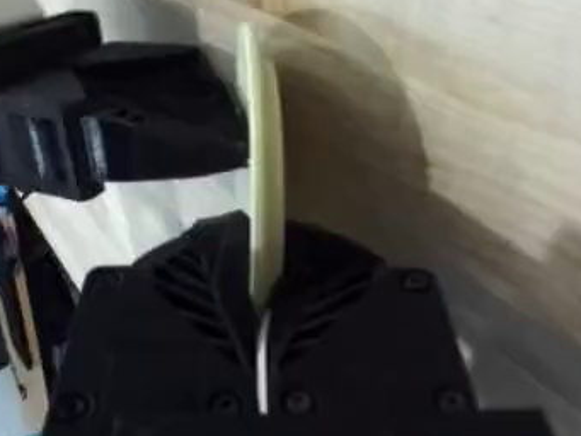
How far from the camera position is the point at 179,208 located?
1.146 feet

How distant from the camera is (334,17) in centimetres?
19.6

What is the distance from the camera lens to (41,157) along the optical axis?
0.739 ft

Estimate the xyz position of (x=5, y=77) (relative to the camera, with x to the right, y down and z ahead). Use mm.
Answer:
(-113, -56, 239)

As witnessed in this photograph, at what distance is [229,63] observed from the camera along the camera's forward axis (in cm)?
25.6

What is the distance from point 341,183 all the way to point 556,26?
3.72 inches

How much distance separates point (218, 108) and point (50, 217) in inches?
19.12

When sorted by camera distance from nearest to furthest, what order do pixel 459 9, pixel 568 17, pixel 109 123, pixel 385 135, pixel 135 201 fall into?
1. pixel 568 17
2. pixel 459 9
3. pixel 385 135
4. pixel 109 123
5. pixel 135 201

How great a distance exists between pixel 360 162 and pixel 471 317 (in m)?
0.059

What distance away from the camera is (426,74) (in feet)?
0.563

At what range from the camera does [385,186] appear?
19.9 cm

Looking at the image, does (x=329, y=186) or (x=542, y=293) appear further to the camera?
(x=329, y=186)

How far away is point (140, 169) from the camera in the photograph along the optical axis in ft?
0.735

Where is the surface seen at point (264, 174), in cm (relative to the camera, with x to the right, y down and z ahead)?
(-0.7, -1.2, 16.6)

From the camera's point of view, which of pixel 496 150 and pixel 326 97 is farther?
pixel 326 97

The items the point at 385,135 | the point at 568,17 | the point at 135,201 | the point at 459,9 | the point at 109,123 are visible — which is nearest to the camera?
the point at 568,17

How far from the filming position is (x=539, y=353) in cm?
16.9

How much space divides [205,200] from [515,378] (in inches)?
7.17

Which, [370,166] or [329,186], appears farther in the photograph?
[329,186]

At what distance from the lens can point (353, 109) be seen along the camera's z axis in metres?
0.201

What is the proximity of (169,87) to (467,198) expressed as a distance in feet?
0.440

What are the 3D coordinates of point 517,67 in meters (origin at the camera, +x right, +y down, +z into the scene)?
(0.053, -0.036, 0.148)

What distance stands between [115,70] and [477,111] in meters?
0.159
